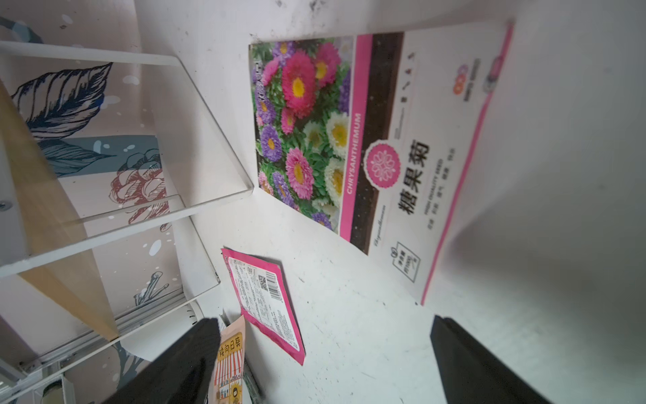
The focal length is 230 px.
Depth estimate for the point at <56, 386>, please. Use centimeters. Format: JSON
=> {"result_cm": 59.0}
Which is closer to the camera if you compare the point at <219, 31> and the point at <313, 157>? Format: JSON
=> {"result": "point at <313, 157>"}
what depth is the point at <541, 106> at
Use centimeters. Format: JSON
=> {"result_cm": 7.6}
How far does the point at <361, 233> lie from the point of view of this shot in centimeters? Format: JSON
=> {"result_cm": 14.8}
How far off is the point at <270, 352> from whoever took this picture in centimeters? Format: JSON
=> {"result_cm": 33.2}
How far apart are the point at <541, 106> and the point at <308, 282> in real space, point to point in centimeters? Format: JSON
=> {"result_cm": 18.8}
what depth is the point at <308, 282> at
Use centimeters. Format: JSON
=> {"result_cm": 20.9}
